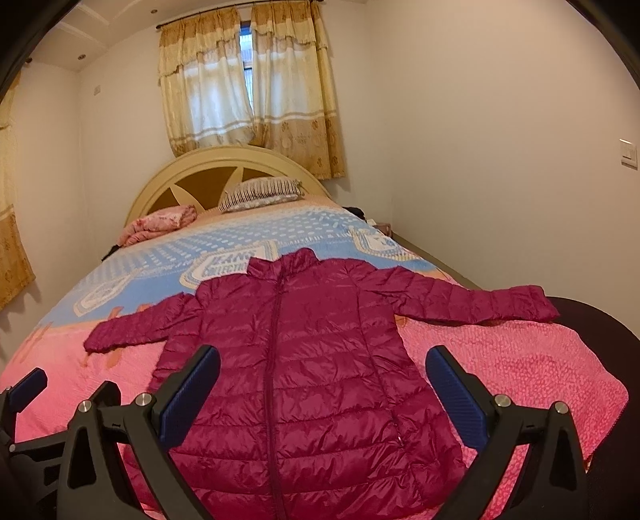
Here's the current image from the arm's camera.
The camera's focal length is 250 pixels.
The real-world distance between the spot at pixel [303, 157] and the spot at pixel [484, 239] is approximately 148.5 centimeters.
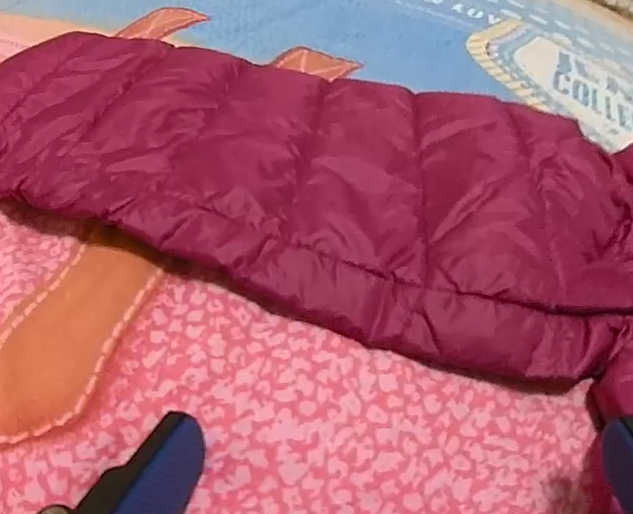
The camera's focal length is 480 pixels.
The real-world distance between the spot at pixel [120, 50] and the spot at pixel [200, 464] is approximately 20.6 centimeters.
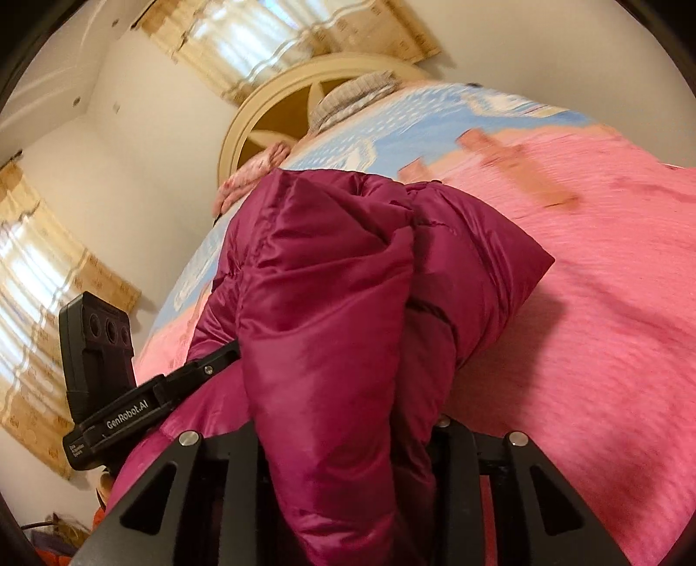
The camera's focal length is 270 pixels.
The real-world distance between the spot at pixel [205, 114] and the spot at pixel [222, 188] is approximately 80.6 centimeters.
